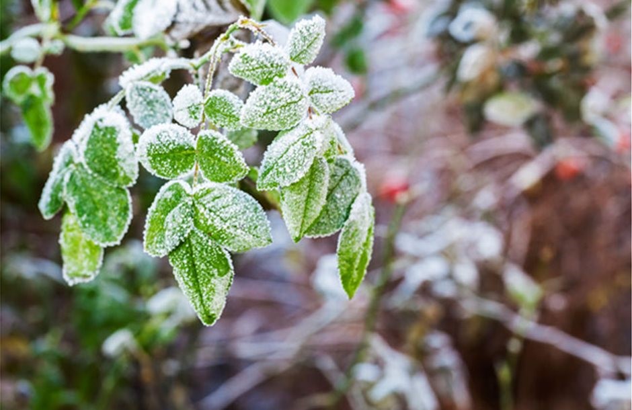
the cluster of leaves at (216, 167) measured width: 10 cm.
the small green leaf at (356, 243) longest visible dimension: 3 cm.
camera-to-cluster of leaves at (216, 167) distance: 34 cm.
